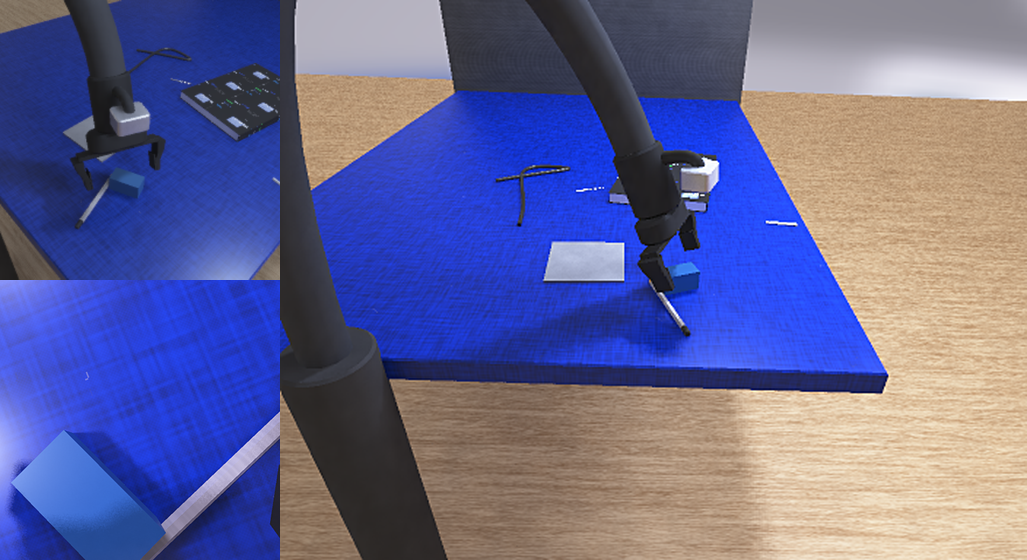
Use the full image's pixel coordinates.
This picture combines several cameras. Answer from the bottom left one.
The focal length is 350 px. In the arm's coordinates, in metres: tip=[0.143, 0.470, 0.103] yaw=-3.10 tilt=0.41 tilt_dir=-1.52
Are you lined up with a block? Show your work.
Block: at (88, 503)
Going straight down, the gripper lands at: (113, 493)
Offset right in the picture ≈ -0.009 m
Offset up in the picture ≈ -0.003 m
Picture right, in the arm's axes = (cos(yaw), sin(yaw)) = (cos(-3.10), sin(-3.10)) = (-0.999, -0.042)
Picture up, in the arm's axes = (-sin(yaw), cos(yaw)) = (0.042, -0.999)
Move = offset right × picture right + offset up × picture up = -0.009 × (-0.999, -0.042) + (-0.003) × (0.042, -0.999) = (0.009, 0.003) m
Goal = tip + move = (0.143, 0.470) + (0.009, 0.003) = (0.152, 0.473) m
Length of the move = √(0.009² + 0.003²) = 0.009 m
Lined up (within 0.02 m)? 0.009 < 0.02, so yes
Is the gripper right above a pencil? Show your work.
Pencil: at (239, 463)
Going straight down, the gripper lands at: (113, 493)
Offset right in the picture ≈ 0.048 m
Offset up in the picture ≈ 0.009 m
Picture right, in the arm's axes = (cos(yaw), sin(yaw)) = (cos(-3.10), sin(-3.10)) = (-0.999, -0.042)
Picture up, in the arm's axes = (-sin(yaw), cos(yaw)) = (0.042, -0.999)
Move = offset right × picture right + offset up × picture up = 0.048 × (-0.999, -0.042) + 0.009 × (0.042, -0.999) = (-0.048, -0.011) m
Goal = tip + move = (0.143, 0.470) + (-0.048, -0.011) = (0.095, 0.459) m
Length of the move = √((-0.048)² + (-0.011)²) = 0.049 m
Lined up (within 0.02 m)? 0.049 ≥ 0.02, so no
